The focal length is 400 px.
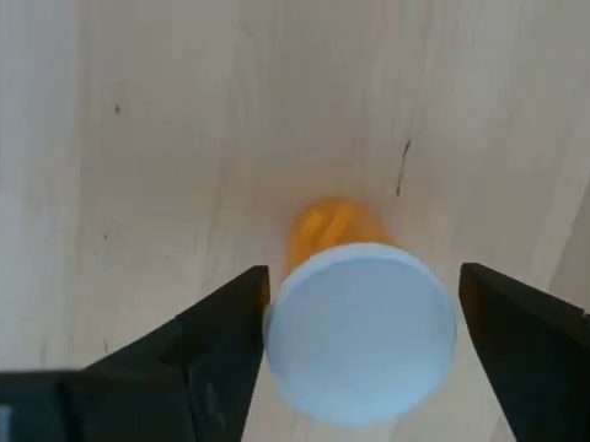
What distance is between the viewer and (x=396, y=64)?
0.436 ft

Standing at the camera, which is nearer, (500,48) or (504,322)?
(504,322)

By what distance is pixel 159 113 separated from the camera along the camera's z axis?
14.0cm

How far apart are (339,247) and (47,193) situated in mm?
118

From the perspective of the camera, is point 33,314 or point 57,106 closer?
point 57,106

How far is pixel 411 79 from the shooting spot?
5.27 inches

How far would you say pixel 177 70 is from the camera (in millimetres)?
136

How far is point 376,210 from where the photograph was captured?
14.7 centimetres

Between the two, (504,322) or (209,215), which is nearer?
(504,322)

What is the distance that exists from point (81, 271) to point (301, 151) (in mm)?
95

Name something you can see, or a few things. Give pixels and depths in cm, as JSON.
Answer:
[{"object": "white cap", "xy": [359, 332], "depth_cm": 8.5}]

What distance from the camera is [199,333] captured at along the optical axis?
7.0cm

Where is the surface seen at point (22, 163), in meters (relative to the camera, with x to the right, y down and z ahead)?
(-0.095, -0.020, 0.146)

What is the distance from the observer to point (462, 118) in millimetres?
137

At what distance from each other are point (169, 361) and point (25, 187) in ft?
0.396

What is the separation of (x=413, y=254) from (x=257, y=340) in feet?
0.269

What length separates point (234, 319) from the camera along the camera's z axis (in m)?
0.079

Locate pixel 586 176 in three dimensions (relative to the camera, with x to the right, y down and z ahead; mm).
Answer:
(111, -17, 141)
